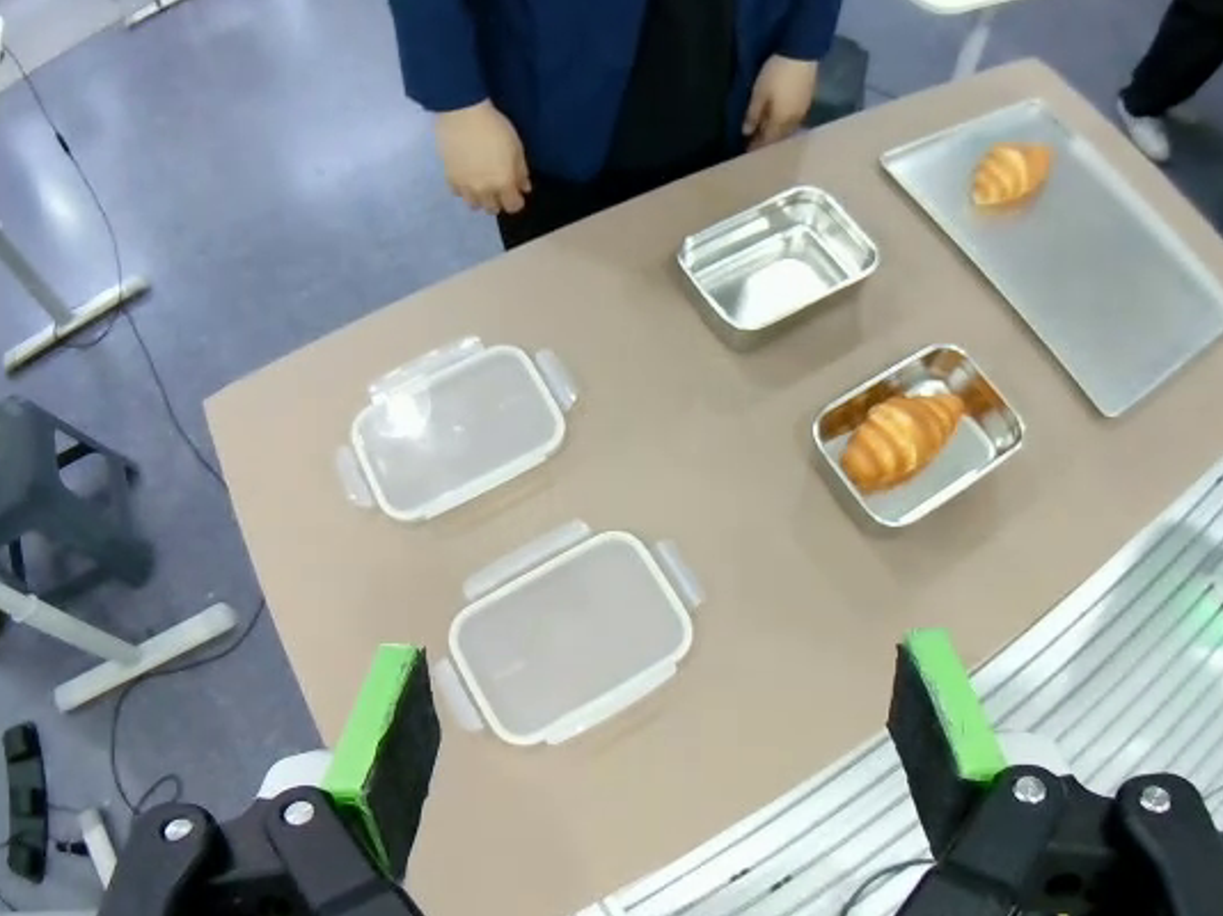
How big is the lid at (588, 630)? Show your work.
True size ≈ 19.2 cm
Endpoints: (473, 695), (671, 584)
Size in the image = √((671 − 473)² + (695 − 584)²) = 227 px
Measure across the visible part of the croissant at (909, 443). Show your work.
True size ≈ 7.4 cm
Endpoints: (873, 407), (929, 463)
Size in the image = √((929 − 873)² + (463 − 407)²) = 79 px
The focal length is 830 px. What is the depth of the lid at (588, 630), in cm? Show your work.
Distance = focal length × true size / size in the image = 830 × 19.2 / 227 = 70.2 cm
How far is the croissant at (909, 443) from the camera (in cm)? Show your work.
Distance = focal length × true size / size in the image = 830 × 7.4 / 79 = 77.7 cm
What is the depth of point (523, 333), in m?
0.813
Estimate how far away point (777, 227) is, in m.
0.867
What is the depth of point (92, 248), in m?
1.951
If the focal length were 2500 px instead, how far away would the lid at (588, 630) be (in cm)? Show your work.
Distance = focal length × true size / size in the image = 2500 × 19.2 / 227 = 211.5 cm
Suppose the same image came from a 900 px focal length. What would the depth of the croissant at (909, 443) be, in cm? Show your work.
Distance = focal length × true size / size in the image = 900 × 7.4 / 79 = 84.3 cm
